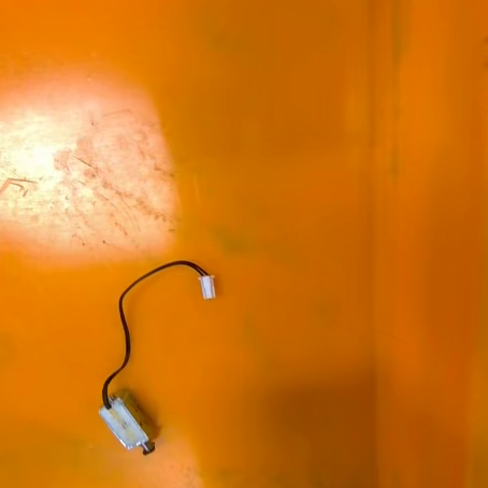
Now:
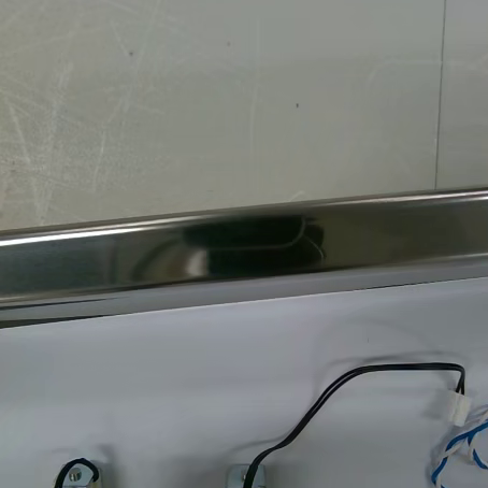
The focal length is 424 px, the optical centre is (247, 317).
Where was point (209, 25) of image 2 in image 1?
out of view
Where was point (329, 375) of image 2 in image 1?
out of view
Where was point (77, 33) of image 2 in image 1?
out of view
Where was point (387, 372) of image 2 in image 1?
out of view
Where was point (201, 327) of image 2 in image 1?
out of view
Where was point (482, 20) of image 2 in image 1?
out of view
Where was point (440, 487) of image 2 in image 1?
out of view
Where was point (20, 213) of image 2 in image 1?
out of view
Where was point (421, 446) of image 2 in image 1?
out of view
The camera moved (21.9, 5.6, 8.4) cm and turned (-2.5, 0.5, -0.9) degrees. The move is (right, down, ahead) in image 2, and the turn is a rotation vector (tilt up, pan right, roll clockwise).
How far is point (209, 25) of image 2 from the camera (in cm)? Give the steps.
Same point in image 1: out of view, so can't triangulate
Estimated depth ≈ 8.8 cm
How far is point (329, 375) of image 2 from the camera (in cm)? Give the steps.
Same point in image 1: out of view, so can't triangulate
Estimated depth ≈ 11.1 cm
